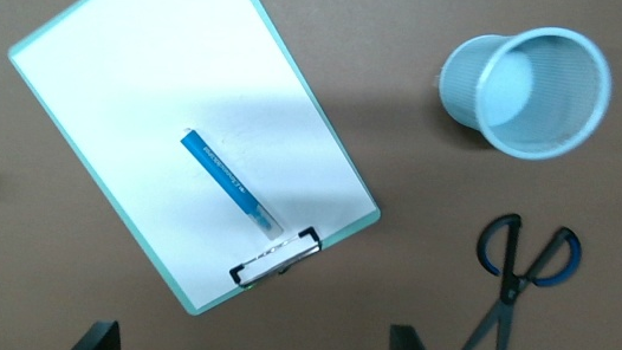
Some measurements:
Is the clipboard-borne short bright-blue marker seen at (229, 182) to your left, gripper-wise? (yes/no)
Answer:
yes
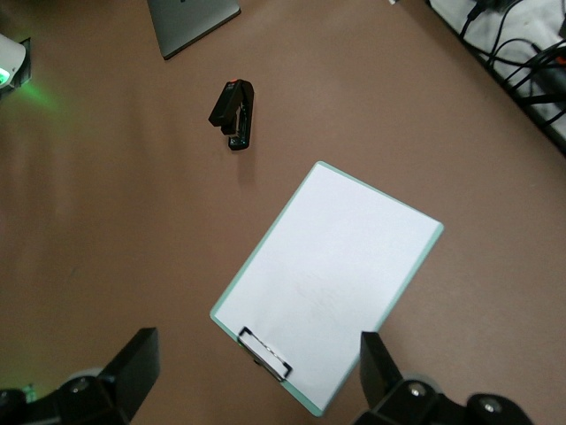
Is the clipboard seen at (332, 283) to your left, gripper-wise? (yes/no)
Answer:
no
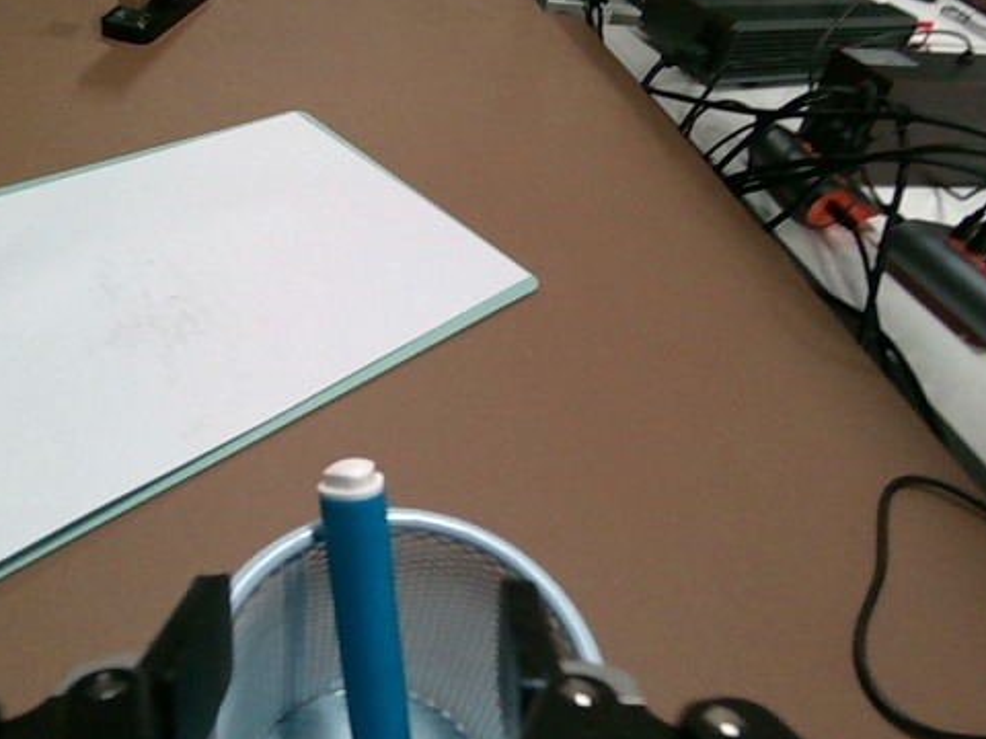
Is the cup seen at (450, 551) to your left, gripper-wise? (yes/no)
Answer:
no
